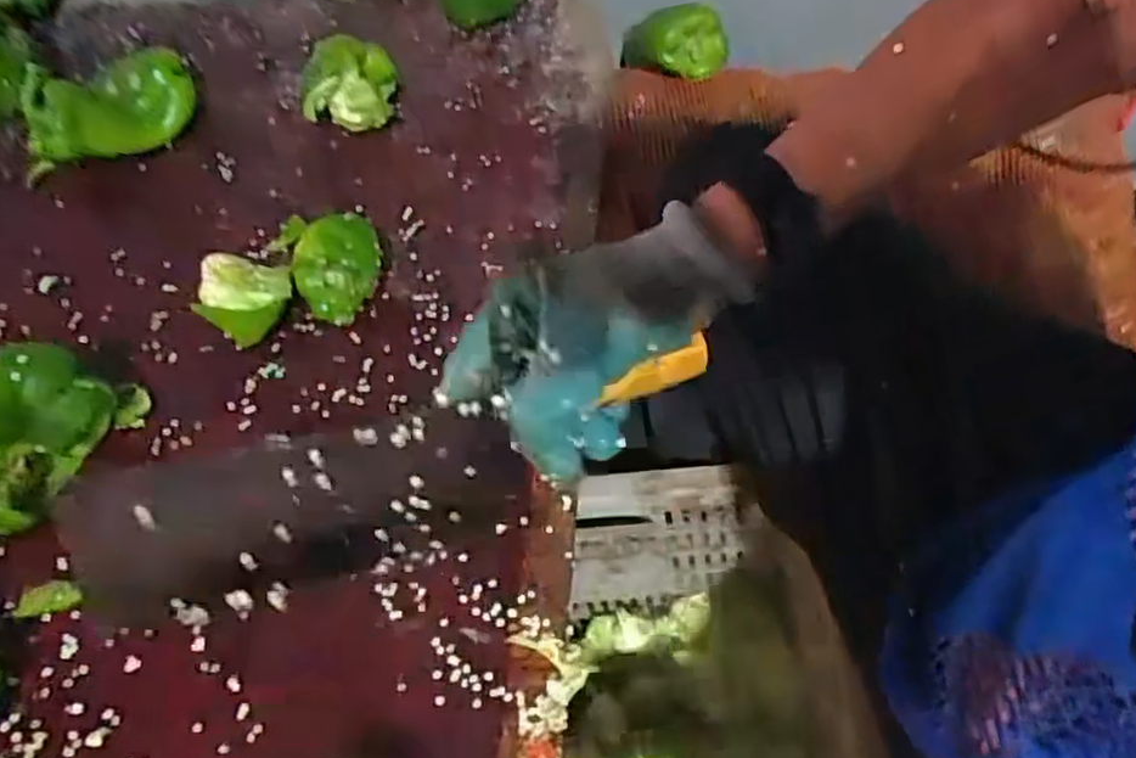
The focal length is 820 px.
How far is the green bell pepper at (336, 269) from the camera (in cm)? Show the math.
Opposite edges: (336, 213), (336, 326)
Real size: about 7.8 cm
Size in pixels = 326 - 213 = 113 px
Distance from the camera = focal length * real size / size in pixels = 820 * 7.8 / 113 = 56.6 cm
